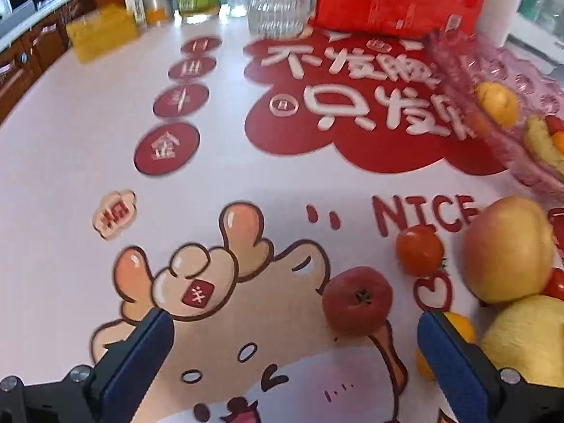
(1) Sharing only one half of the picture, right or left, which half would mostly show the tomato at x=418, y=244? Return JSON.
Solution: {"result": "right"}
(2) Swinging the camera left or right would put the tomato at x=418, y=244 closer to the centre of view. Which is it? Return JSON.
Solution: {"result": "right"}
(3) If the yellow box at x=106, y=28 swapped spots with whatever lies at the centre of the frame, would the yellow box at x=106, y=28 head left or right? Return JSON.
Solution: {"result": "right"}
